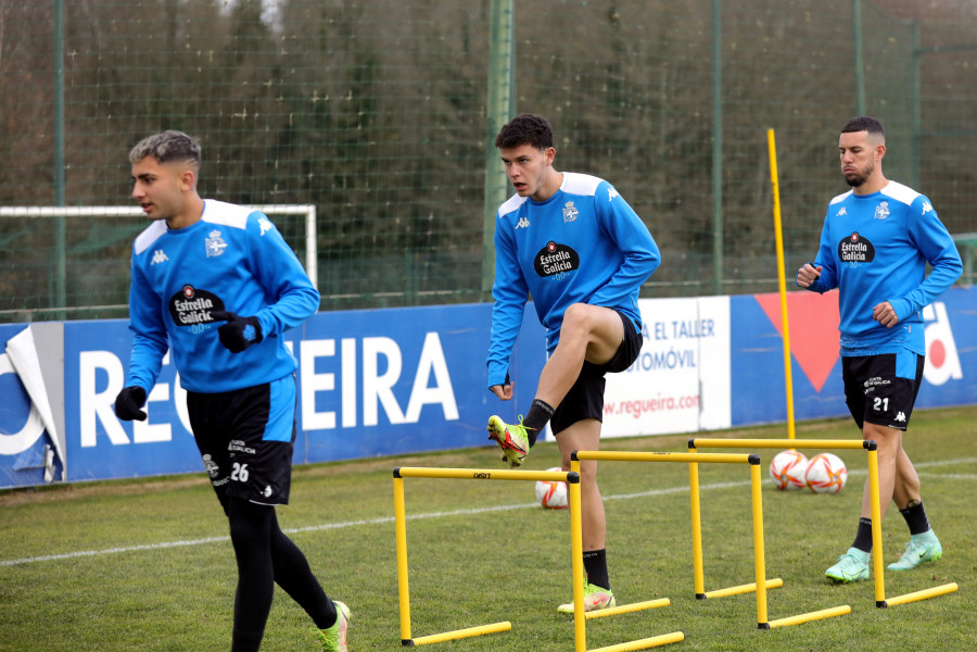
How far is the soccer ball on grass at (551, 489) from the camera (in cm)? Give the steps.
Opposite edges: (551, 468), (551, 508)
Actual size: about 27.9 cm
Size in the image = 508 - 468 = 40 px
Focal length: about 2460 px
Distance from the camera = focal length * actual size / size in the image = 2460 * 27.9 / 40 = 1715.8 cm
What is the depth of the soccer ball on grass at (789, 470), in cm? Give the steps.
Opposite edges: (788, 449), (788, 490)
Actual size: about 29.7 cm
Size in the image = 490 - 449 = 41 px
Distance from the camera = focal length * actual size / size in the image = 2460 * 29.7 / 41 = 1782.0 cm
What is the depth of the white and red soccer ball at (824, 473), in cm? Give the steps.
Opposite edges: (805, 474), (848, 474)
Actual size: about 30.5 cm
Size in the image = 848 - 805 = 43 px
Distance from the camera = focal length * actual size / size in the image = 2460 * 30.5 / 43 = 1744.9 cm
